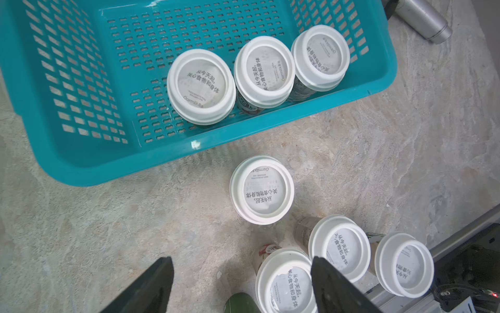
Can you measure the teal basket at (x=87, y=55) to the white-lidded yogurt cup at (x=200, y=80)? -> 13.4 cm
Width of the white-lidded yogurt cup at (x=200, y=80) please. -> 6.7 cm
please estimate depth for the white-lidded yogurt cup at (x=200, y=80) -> 18.4 cm
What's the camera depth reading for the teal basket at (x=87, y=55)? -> 19.6 cm
